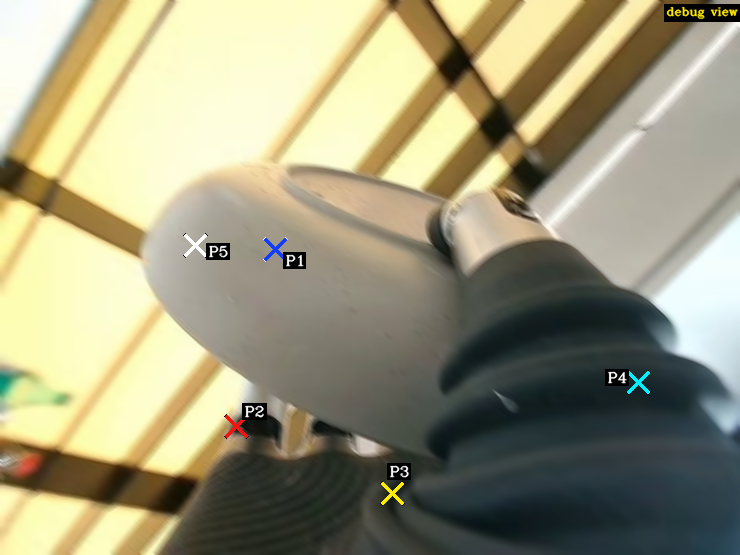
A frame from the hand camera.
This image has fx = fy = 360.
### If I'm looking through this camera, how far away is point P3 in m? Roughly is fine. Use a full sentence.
Point P3 has a depth from the camera of 0.05m.

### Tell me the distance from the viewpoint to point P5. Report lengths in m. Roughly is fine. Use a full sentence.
From where the picture was taken, point P5 is about 0.09m away.

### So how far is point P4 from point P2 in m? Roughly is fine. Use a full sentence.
In the real scene, point P4 and point P2 are separated by 0.11m, point to point.

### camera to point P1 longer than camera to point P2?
No

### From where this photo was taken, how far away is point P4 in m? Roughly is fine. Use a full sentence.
Point P4 lies at roughly 0.05m from the camera.

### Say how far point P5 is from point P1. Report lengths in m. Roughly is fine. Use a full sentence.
Measured in 3D, the distance from point P5 to point P1 is 0.02m.

